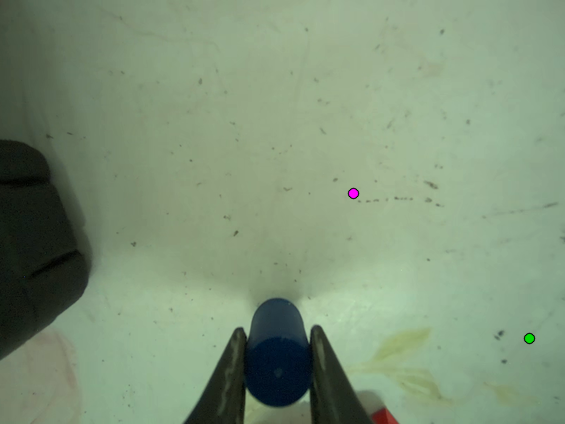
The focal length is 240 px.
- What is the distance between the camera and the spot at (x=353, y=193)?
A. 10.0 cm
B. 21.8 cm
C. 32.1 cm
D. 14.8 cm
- A. 10.0 cm
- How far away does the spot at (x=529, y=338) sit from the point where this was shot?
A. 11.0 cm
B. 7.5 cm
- A. 11.0 cm
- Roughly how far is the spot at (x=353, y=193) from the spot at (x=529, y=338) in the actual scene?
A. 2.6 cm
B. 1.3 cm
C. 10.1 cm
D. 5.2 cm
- C. 10.1 cm
